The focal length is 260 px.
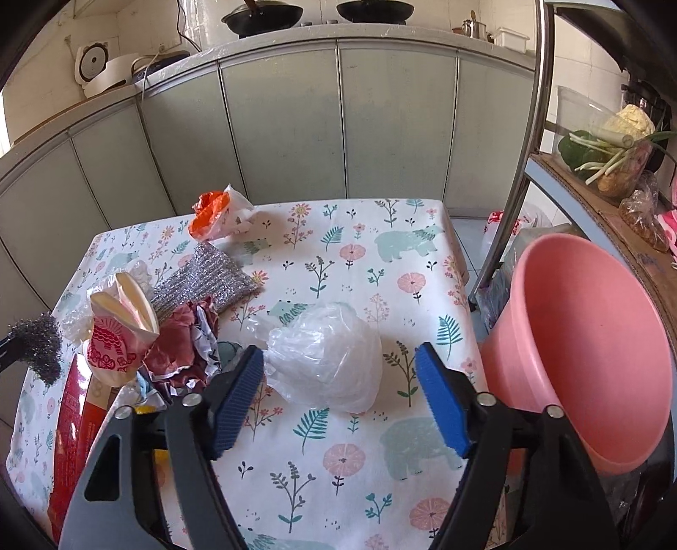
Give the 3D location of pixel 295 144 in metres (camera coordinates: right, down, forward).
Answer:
(-0.154, -0.471, 0.817)

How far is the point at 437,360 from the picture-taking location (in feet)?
0.314

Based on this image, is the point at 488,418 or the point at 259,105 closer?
the point at 488,418

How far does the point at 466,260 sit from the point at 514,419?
3.019 ft

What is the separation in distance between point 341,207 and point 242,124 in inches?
29.59

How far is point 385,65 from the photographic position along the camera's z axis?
603 millimetres

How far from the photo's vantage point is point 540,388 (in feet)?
0.330

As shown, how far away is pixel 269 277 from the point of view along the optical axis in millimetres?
218

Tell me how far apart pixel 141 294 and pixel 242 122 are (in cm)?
85.0

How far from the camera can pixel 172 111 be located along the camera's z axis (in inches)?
25.93

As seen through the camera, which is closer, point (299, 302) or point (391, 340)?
point (391, 340)

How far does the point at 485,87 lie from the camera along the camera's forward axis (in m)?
0.606

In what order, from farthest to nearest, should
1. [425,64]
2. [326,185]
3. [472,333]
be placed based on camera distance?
[326,185] → [425,64] → [472,333]

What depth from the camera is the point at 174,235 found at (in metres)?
0.268

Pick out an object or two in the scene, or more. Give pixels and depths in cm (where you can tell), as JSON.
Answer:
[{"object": "metal shelf rack", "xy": [521, 168], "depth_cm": 40.1}, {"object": "pink bucket", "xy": [592, 346]}, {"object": "crumpled clear plastic bag", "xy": [326, 356]}, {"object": "pink paper cup", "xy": [114, 329]}]

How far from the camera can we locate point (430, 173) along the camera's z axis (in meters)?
0.891

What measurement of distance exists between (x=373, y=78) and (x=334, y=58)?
0.462 feet

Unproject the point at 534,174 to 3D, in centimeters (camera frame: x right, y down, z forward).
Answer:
(37.2, -20.1, 36.6)
